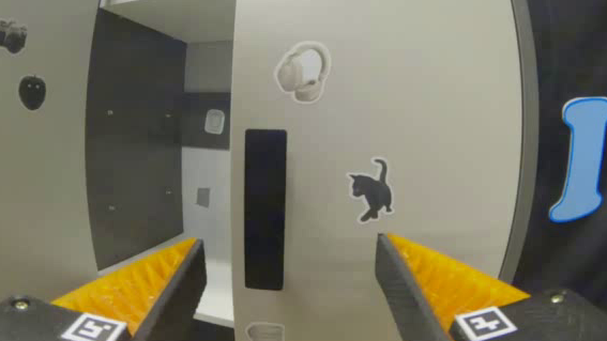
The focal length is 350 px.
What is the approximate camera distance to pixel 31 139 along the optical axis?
28.2 cm

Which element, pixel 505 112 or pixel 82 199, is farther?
pixel 82 199

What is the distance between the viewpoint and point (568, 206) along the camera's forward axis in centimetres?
63.5

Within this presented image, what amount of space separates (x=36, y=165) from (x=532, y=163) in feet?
1.63

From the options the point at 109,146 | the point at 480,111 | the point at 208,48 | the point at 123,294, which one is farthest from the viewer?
the point at 208,48

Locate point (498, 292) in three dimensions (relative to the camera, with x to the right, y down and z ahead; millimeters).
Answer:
(67, 53, 101)

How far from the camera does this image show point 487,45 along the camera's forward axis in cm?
23.8

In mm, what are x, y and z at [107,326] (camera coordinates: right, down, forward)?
(-53, 54, 77)

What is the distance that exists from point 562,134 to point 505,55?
0.52m

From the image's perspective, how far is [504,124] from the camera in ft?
0.82

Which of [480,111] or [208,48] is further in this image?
[208,48]

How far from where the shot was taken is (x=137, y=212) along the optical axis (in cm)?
51.9

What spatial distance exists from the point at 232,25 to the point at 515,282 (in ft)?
3.06

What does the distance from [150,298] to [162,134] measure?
0.52 m

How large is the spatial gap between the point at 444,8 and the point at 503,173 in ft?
0.54

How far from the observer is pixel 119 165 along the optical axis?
0.46 metres

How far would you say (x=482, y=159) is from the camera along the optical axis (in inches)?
10.05

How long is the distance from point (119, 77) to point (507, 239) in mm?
533

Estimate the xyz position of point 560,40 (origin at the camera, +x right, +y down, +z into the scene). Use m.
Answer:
(0.551, -0.269, 0.524)

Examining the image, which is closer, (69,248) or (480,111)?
(480,111)

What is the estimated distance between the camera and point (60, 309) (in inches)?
3.07

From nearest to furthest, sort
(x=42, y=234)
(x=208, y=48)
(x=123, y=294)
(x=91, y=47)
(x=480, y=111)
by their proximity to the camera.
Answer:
(x=123, y=294), (x=480, y=111), (x=42, y=234), (x=91, y=47), (x=208, y=48)

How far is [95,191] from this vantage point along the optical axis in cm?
41.3
